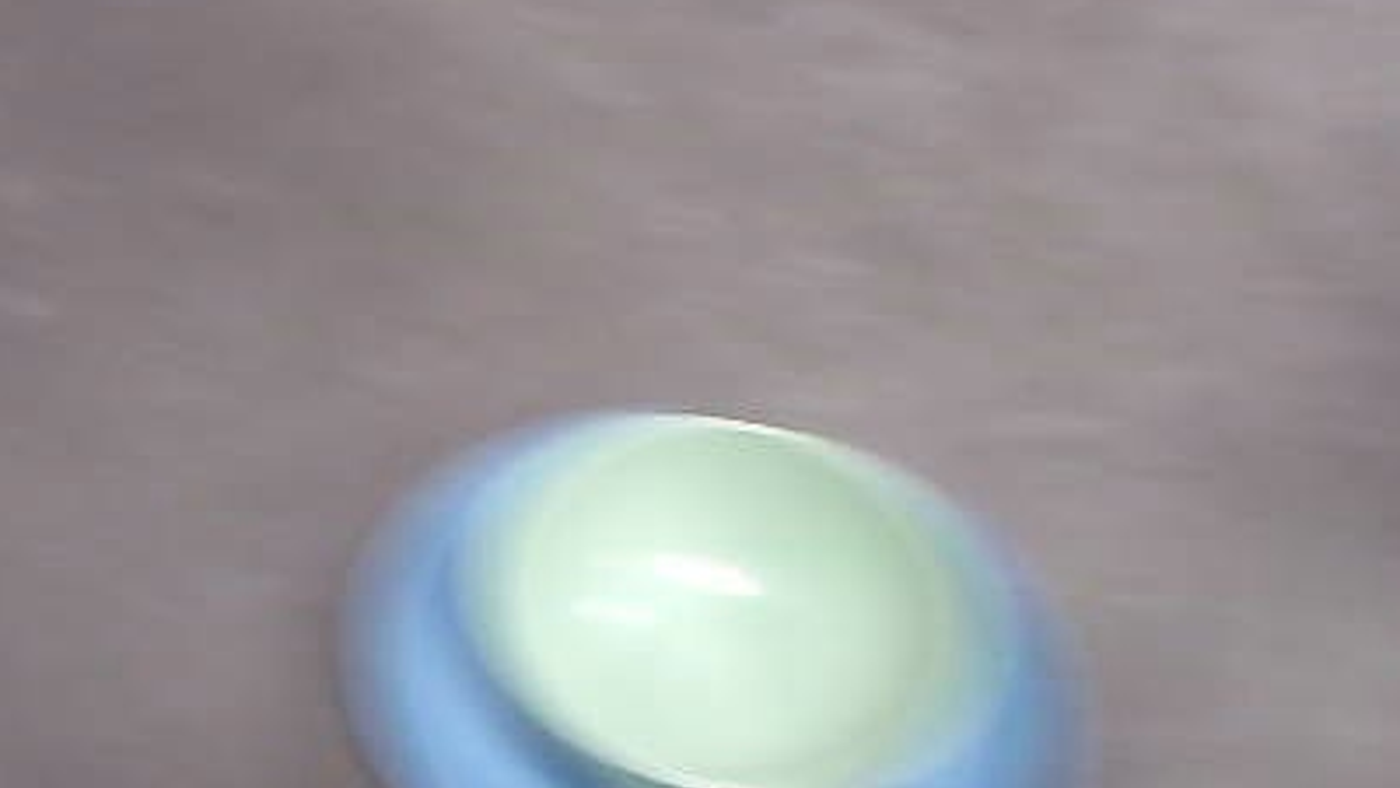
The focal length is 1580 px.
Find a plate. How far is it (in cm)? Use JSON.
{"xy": [393, 695], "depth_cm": 46.8}
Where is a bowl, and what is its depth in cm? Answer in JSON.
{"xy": [743, 611], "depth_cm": 50.8}
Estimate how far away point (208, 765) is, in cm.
45.3
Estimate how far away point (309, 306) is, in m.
0.60
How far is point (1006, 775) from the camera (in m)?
0.47
